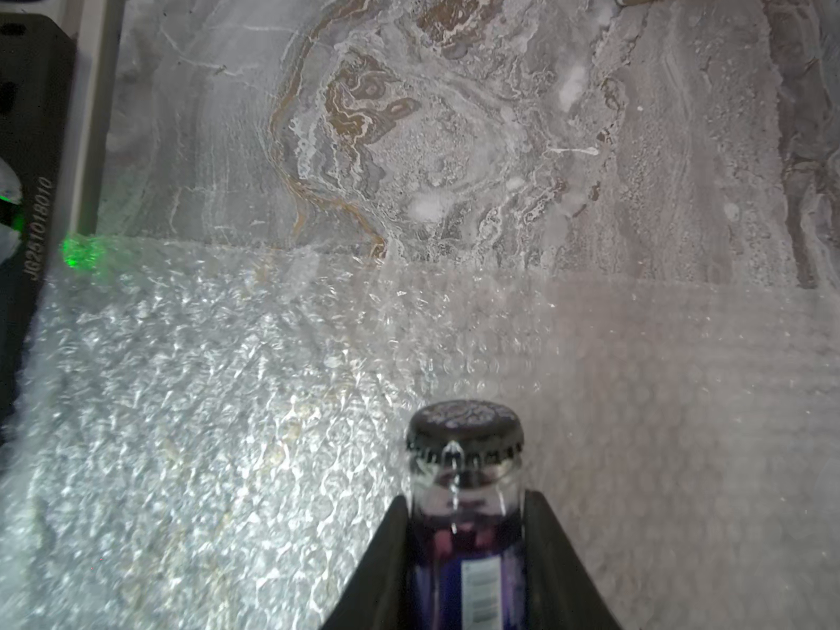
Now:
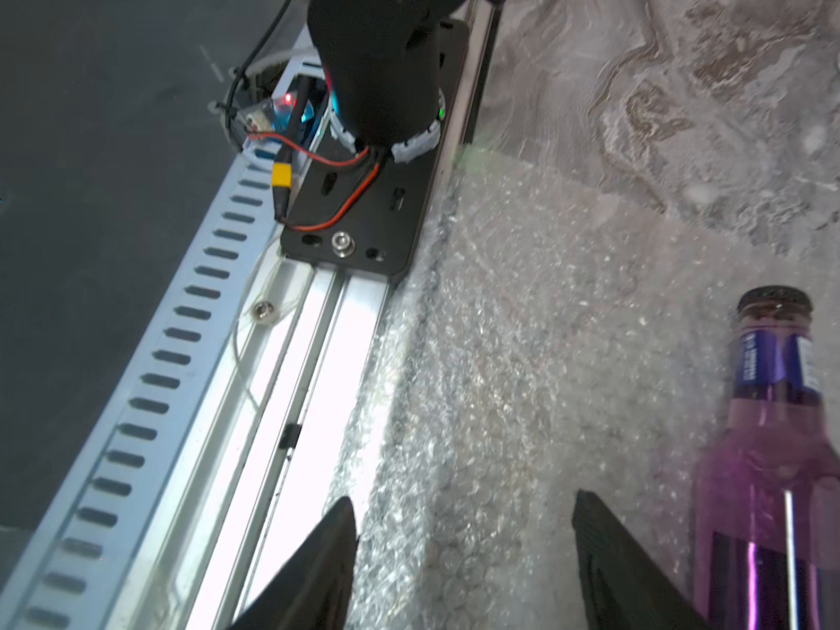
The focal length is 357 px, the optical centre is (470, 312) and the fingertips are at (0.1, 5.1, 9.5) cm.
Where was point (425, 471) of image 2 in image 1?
out of view
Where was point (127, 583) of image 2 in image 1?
out of view
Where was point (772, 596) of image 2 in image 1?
out of view
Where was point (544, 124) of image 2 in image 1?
[207, 159]
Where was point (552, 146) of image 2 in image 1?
[220, 191]
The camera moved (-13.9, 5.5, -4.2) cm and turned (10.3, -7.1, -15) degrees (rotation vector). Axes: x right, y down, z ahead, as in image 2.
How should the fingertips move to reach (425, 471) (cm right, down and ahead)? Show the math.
Same point in image 1: out of view, so can't triangulate
Estimated depth ≈ 16.4 cm
Right of the camera ≈ -2.1 cm
Down from the camera ≈ 6.8 cm
Offset = (right, down, depth) - fingertips = (-2.1, 6.8, 16.4) - (0.1, 5.1, 9.5) = (-2.2, 1.7, 6.9) cm
Would the fingertips close on that exact spot? no
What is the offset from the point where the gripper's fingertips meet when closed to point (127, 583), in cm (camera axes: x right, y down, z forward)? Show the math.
Same point in image 1: out of view, so can't triangulate
Estimated depth ≈ 14.1 cm
Right of the camera ≈ -13.6 cm
Down from the camera ≈ 10.0 cm
Offset = (right, down, depth) - fingertips = (-13.6, 10.0, 14.1) - (0.1, 5.1, 9.5) = (-13.7, 4.9, 4.6) cm
Would the fingertips close on that exact spot? no
